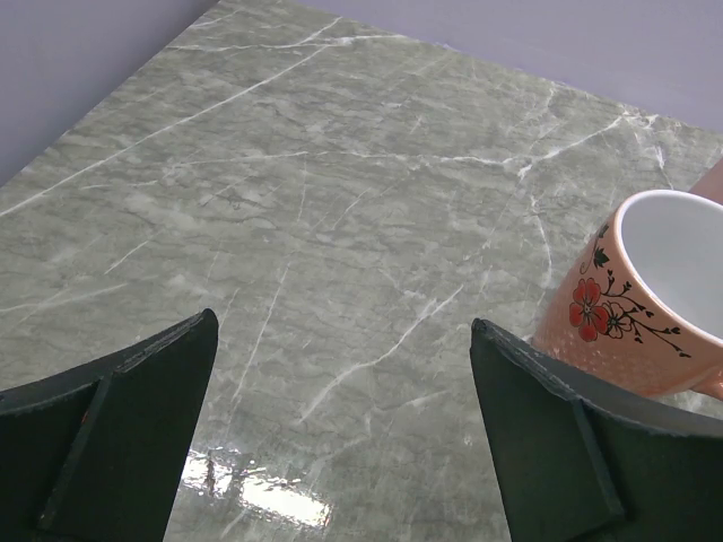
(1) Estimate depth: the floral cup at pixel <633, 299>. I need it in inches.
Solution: It's roughly 6.6 inches from the lens.
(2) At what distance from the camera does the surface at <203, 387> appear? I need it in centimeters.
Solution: Around 13.9 centimeters.
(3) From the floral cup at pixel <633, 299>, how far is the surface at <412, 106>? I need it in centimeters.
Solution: About 26.9 centimeters apart.
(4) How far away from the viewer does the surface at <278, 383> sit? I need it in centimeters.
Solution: About 22.7 centimeters.
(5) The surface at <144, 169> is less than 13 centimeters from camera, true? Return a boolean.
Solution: False
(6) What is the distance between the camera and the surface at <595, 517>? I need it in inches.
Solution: It's 2.8 inches away.
